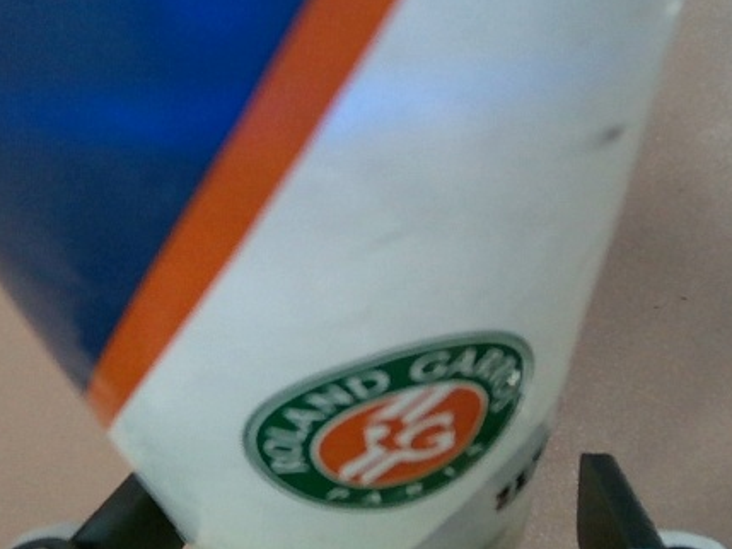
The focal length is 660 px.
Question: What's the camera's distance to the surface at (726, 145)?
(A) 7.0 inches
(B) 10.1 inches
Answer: (B) 10.1 inches

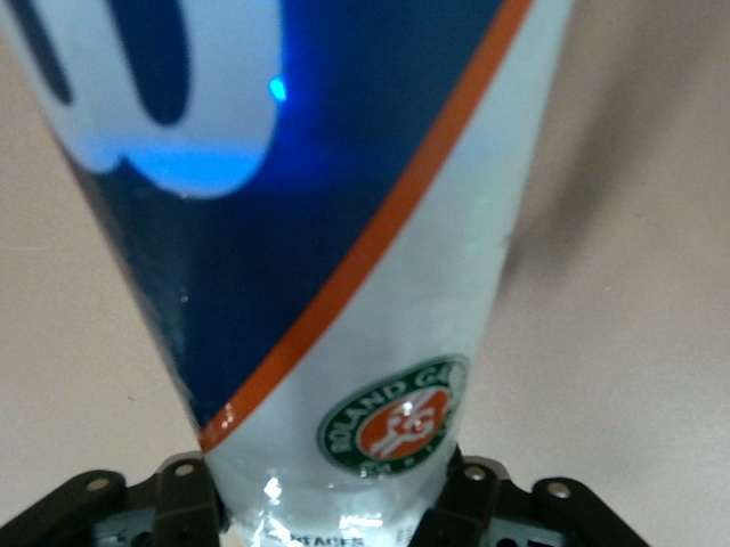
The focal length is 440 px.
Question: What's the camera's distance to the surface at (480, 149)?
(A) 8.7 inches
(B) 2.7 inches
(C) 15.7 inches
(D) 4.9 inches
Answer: (B) 2.7 inches

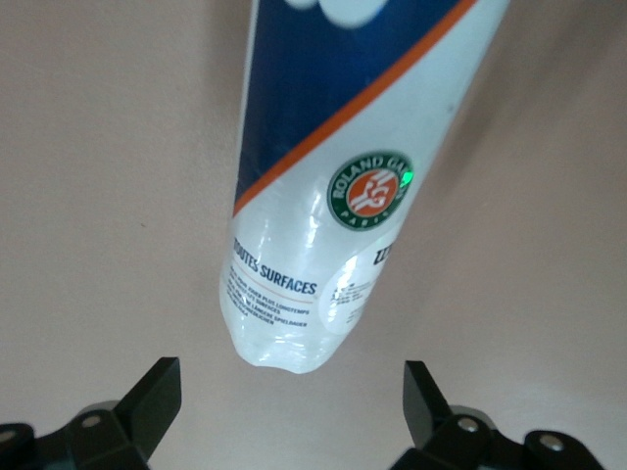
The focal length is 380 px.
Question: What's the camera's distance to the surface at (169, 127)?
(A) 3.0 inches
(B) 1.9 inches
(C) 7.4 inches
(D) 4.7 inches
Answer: (C) 7.4 inches

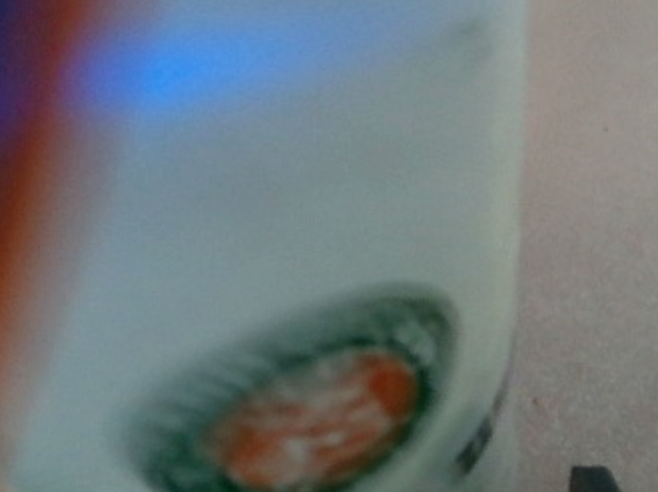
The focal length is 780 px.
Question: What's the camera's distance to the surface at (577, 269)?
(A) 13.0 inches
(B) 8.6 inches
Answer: (B) 8.6 inches

